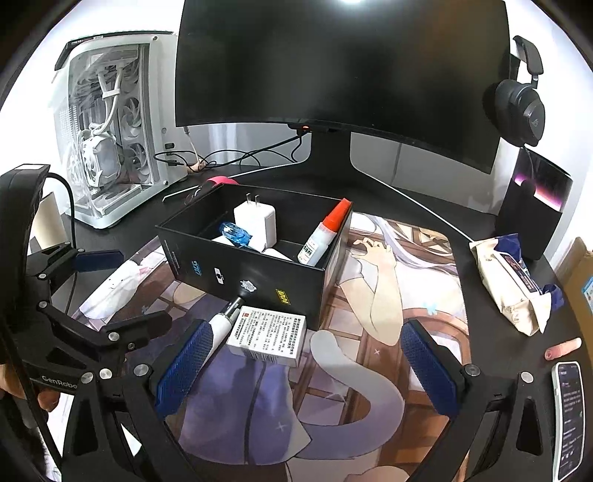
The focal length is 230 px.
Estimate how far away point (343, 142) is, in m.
0.449
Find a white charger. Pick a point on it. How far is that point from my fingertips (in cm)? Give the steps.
Where the fingertips would meet: pixel (308, 320), depth: about 12.9 cm
White charger: pixel (256, 218), depth: about 24.8 cm
Forward = object depth - fingertip depth = 24.8 - 12.9 = 11.9 cm
Right of the fingertips: about -5.8 cm
Down from the fingertips: about -8.1 cm
Total distance = sqrt(forward^2 + right^2 + down^2) = sqrt(11.9^2 + (-5.8)^2 + (-8.1)^2) = 15.5 cm
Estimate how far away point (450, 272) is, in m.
0.261
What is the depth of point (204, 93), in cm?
31.9
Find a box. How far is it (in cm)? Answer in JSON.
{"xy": [225, 271], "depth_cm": 18.8}
